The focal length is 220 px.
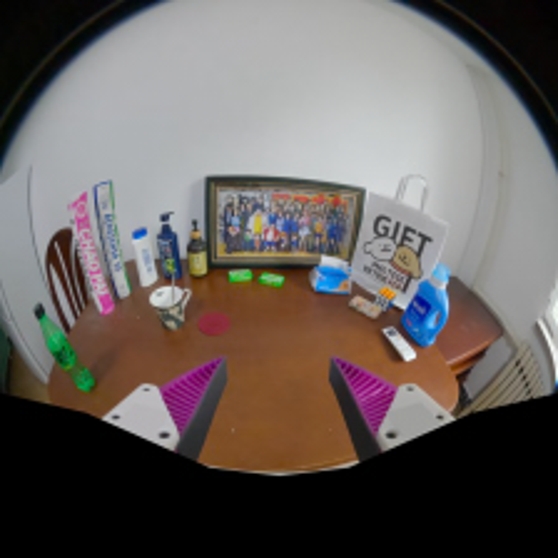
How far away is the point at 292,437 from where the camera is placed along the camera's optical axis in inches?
13.22

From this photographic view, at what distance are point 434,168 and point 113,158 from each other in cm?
152.2

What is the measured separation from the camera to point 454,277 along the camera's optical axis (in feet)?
3.945

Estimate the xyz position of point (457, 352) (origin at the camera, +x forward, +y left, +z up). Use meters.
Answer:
(0.635, -0.748, -0.313)

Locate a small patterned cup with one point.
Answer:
(168, 302)

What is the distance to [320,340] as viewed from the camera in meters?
0.567

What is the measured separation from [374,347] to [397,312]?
0.219 m

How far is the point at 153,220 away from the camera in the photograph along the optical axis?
0.776m

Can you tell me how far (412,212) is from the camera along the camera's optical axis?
58.4 centimetres

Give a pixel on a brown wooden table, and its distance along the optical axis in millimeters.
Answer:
(275, 349), 528 millimeters

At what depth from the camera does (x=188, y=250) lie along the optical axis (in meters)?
0.710

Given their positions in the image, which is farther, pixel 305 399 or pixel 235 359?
pixel 235 359

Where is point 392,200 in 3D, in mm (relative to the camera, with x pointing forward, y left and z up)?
(622, -375, 258)

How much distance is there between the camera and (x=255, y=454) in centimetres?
29.7

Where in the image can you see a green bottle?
(51,335)

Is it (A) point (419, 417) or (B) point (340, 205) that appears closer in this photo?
(A) point (419, 417)

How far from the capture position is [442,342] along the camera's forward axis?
0.692m

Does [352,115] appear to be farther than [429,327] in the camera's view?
Yes

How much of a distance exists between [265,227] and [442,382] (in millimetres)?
802

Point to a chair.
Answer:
[68, 260]

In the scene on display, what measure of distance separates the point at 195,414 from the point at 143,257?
710 millimetres
